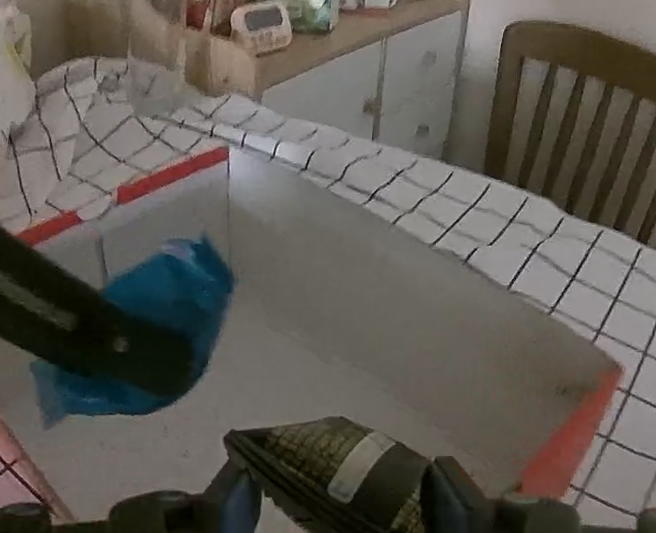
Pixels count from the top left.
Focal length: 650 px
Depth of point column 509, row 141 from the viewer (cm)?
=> roughly 117.7 centimeters
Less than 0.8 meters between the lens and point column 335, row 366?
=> yep
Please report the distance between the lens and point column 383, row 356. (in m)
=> roughly 0.377 meters
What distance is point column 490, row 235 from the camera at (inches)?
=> roughly 20.7 inches
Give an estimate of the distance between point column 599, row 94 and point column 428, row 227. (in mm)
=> roughly 691 millimeters
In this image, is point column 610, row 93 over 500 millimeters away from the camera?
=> yep
